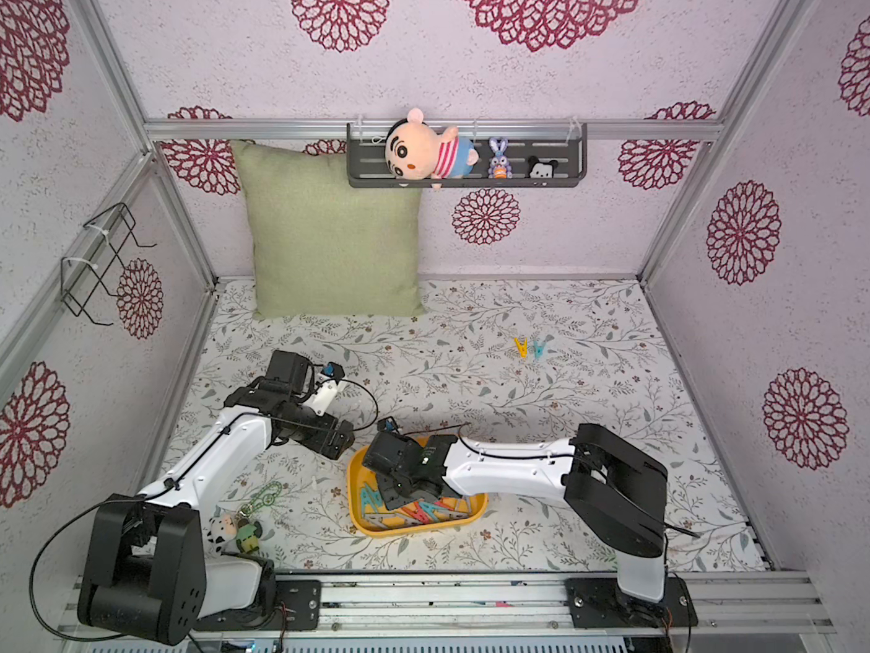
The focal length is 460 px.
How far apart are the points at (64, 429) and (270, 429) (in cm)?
42.0
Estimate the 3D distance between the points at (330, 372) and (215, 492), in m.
0.328
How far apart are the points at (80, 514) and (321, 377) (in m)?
0.418
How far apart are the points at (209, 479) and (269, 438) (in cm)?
12.8
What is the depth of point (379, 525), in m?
0.835
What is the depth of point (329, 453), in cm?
77.8
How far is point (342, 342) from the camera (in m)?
1.112
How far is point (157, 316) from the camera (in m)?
1.046
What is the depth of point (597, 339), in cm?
111.6
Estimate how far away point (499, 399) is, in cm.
100.7
